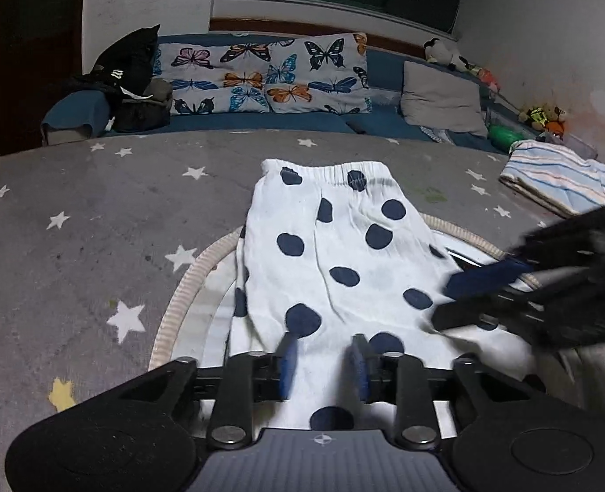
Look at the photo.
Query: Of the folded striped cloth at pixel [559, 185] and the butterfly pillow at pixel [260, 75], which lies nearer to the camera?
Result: The folded striped cloth is nearer.
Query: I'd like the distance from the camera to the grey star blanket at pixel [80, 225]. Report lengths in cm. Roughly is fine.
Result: Maybe 22 centimetres.
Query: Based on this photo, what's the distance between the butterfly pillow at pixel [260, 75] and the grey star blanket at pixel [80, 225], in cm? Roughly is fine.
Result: About 155 centimetres apart.
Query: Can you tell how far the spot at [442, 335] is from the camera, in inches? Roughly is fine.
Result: The spot at [442, 335] sits about 7 inches away.
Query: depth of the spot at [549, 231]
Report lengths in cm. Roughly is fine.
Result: Around 17 centimetres.
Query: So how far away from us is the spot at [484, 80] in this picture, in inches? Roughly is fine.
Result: That's 75 inches.
